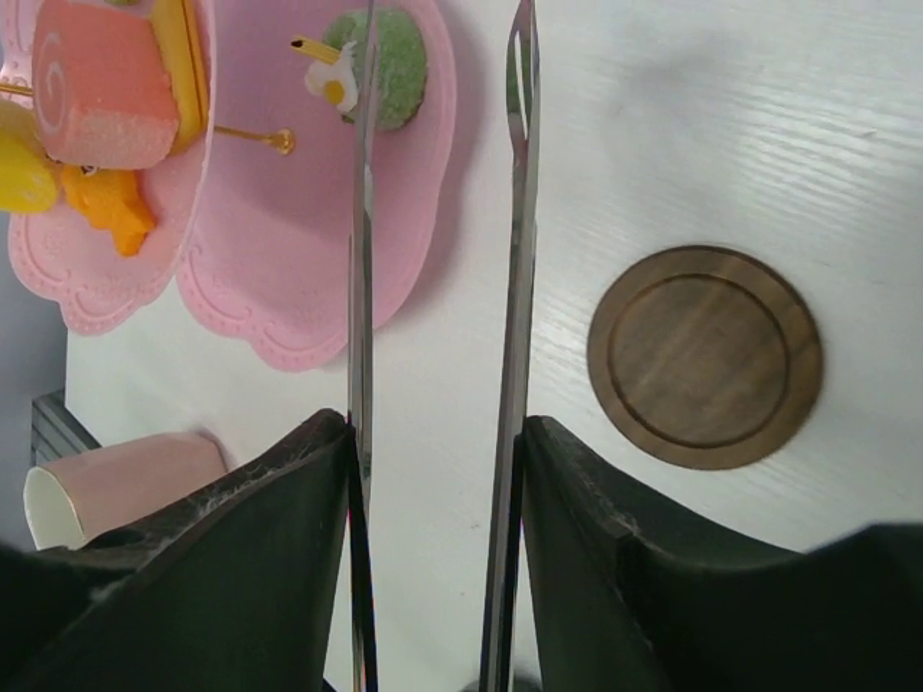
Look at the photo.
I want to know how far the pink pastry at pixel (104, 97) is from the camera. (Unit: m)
0.209
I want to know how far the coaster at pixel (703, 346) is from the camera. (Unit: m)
0.241
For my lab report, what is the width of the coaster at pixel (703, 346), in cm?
8.7
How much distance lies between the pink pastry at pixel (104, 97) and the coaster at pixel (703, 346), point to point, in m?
0.234
